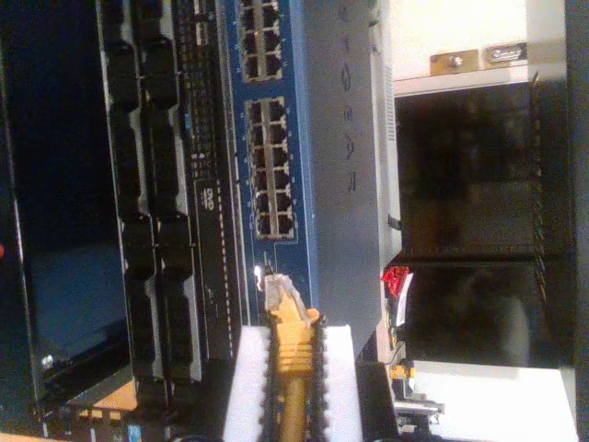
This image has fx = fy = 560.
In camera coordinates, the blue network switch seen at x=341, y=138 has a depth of 17.2 in.
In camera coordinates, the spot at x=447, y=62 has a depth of 109.6 in.
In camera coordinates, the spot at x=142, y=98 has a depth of 14.3 in.
